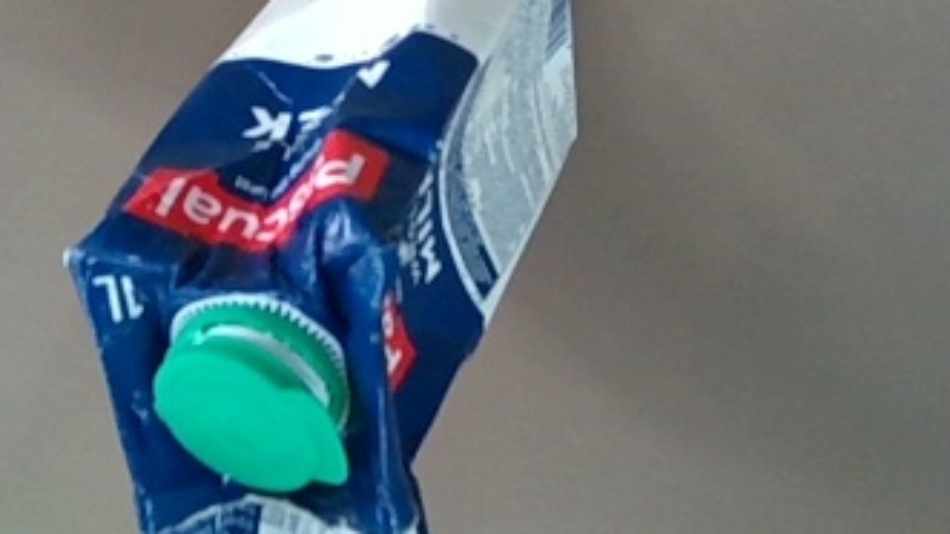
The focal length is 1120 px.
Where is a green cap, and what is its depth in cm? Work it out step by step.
Pixel: (254, 394)
Endpoints: (156, 394), (348, 394)
Apparent span = 348 - 156 = 192 px
Physical span ≈ 3.2 cm
Depth = focal length * physical span / apparent span = 1120 * 3.2 / 192 = 18.7 cm
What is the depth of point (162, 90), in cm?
38.5
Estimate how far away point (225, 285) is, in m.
0.179
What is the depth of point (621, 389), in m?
0.394
